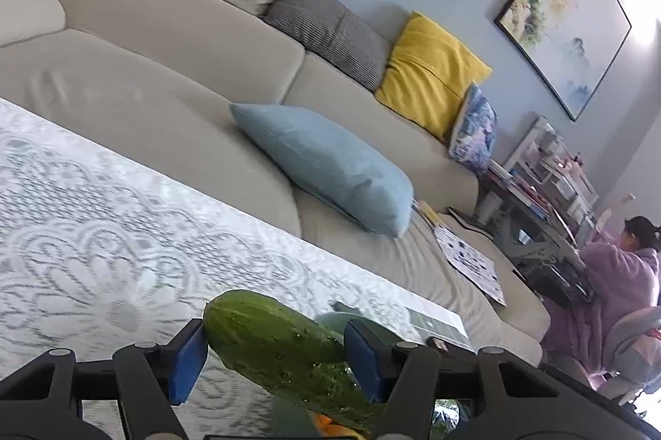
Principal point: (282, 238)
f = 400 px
1. Hey, could you tell me where the cucumber sits relative to the gripper camera? Give me x, y, z in cm, with the axes defined as x right, y down, z forward.
(-0.7, 3.9, 14.5)
